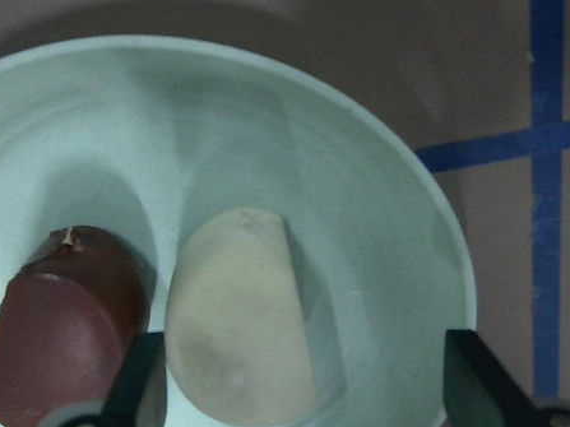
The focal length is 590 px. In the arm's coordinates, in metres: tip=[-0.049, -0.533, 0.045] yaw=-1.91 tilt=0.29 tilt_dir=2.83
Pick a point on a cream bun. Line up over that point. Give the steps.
Cream bun: at (235, 335)
Where the gripper would land: (299, 330)
Error right in the picture ≈ -0.018 m
Error up in the picture ≈ 0.003 m
Picture right, in the arm's axes = (cos(yaw), sin(yaw)) = (cos(-1.91), sin(-1.91)) = (-0.333, -0.943)
Picture up, in the arm's axes = (-sin(yaw), cos(yaw)) = (0.943, -0.333)
Move = error right * picture right + error up * picture up = -0.018 * (-0.333, -0.943) + 0.003 * (0.943, -0.333) = (0.009, 0.016) m
Target = tip + move = (-0.049, -0.533) + (0.009, 0.016) = (-0.040, -0.517) m
Distance to move = sqrt(0.009^2 + 0.016^2) = 0.018 m
Lined up before moving (within 0.02 m)? 0.018 < 0.02, so yes
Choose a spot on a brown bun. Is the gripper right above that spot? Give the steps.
Brown bun: at (64, 348)
Where the gripper would land: (299, 330)
Error right in the picture ≈ -0.067 m
Error up in the picture ≈ 0.000 m
Picture right, in the arm's axes = (cos(yaw), sin(yaw)) = (cos(-1.91), sin(-1.91)) = (-0.333, -0.943)
Picture up, in the arm's axes = (-sin(yaw), cos(yaw)) = (0.943, -0.333)
Move = error right * picture right + error up * picture up = -0.067 * (-0.333, -0.943) + 0.000 * (0.943, -0.333) = (0.022, 0.063) m
Target = tip + move = (-0.049, -0.533) + (0.022, 0.063) = (-0.027, -0.470) m
Distance to move = sqrt(0.022^2 + 0.063^2) = 0.067 m
Lined up (within 0.02 m)? 0.067 >= 0.02, so no
